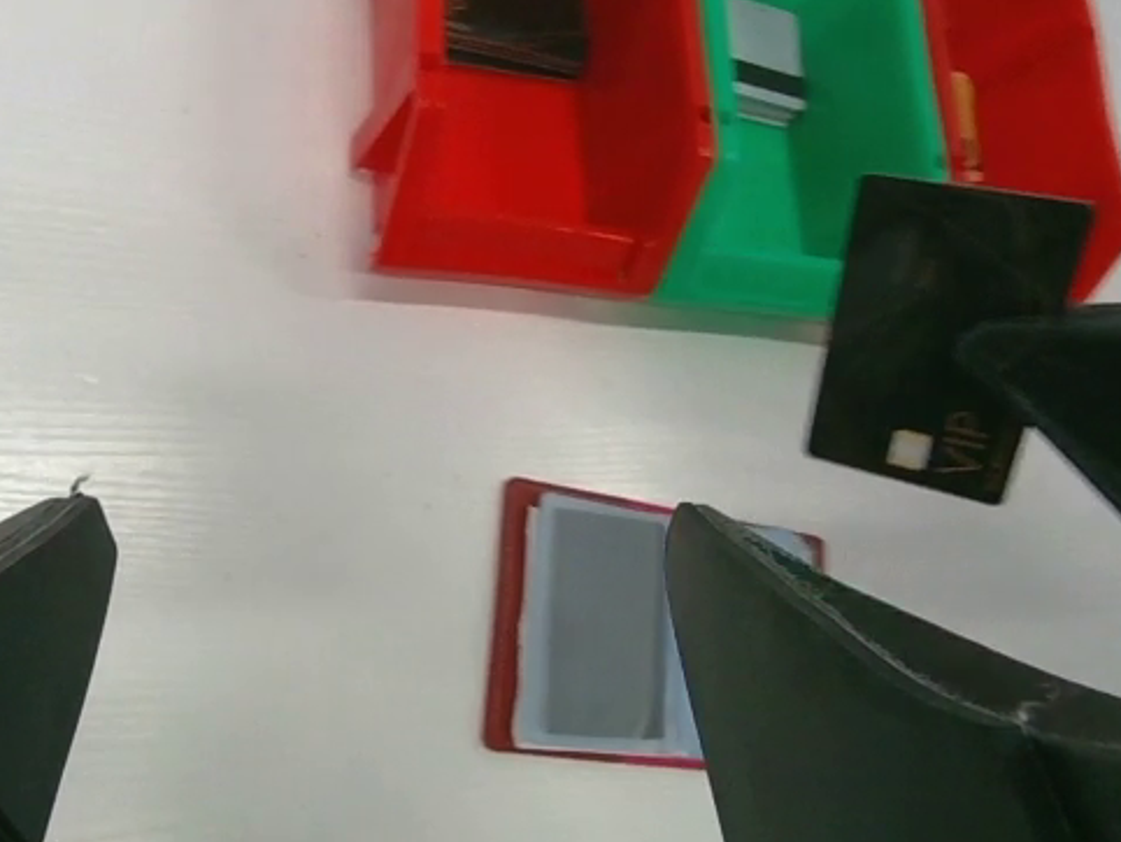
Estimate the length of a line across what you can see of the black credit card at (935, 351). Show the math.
True span ≈ 7.9 cm
Endpoints: (902, 478), (980, 186)
Apparent span = √((980 − 902)² + (478 − 186)²) = 302 px
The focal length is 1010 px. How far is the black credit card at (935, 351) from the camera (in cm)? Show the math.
Depth = focal length × true span / apparent span = 1010 × 7.9 / 302 = 26.4 cm
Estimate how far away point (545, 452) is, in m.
0.412
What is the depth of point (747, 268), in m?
0.418
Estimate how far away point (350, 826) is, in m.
0.351
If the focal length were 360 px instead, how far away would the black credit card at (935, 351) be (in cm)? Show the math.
Depth = focal length × true span / apparent span = 360 × 7.9 / 302 = 9.4 cm
